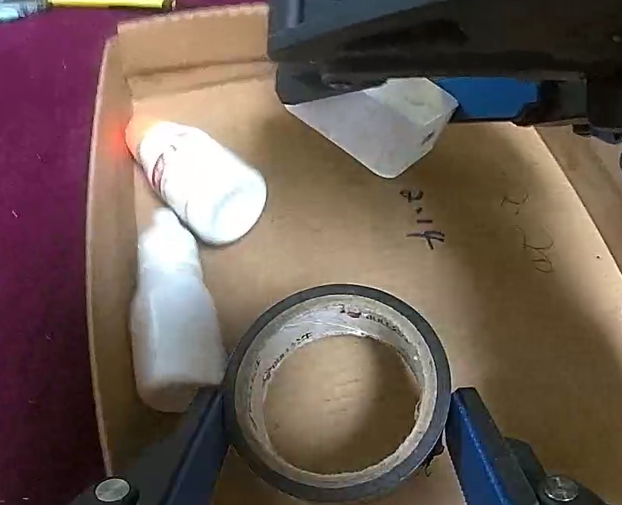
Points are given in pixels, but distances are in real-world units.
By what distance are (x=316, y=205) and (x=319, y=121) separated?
0.110ft

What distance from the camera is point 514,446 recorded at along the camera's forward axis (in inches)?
3.39

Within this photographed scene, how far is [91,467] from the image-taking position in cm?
12.3

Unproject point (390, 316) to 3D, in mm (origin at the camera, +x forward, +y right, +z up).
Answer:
(127, 21, -17)

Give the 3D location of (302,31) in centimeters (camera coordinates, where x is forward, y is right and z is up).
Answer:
(8.1, -0.2, 4.1)

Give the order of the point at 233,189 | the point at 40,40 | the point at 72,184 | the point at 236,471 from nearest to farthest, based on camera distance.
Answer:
the point at 236,471 → the point at 233,189 → the point at 72,184 → the point at 40,40

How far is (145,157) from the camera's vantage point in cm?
15.7

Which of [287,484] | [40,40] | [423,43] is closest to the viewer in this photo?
[423,43]

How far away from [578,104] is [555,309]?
79mm

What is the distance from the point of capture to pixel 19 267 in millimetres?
153

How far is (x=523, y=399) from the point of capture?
14.4cm

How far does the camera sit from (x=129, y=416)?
0.362ft

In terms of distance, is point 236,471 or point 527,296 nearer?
point 236,471

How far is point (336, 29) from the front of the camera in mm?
74

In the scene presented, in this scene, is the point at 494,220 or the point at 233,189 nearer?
the point at 233,189

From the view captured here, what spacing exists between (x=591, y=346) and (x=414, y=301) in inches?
3.00

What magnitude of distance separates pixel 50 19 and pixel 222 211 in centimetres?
20.8

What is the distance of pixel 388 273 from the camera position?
0.16m

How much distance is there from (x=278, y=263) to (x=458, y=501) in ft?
0.33

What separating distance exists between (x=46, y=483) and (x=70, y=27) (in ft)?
0.80

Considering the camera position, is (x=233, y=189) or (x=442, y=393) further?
(x=233, y=189)

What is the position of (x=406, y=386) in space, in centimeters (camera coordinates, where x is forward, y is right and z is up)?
(14.3, 3.0, -4.3)

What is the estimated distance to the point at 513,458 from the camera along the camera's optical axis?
81mm
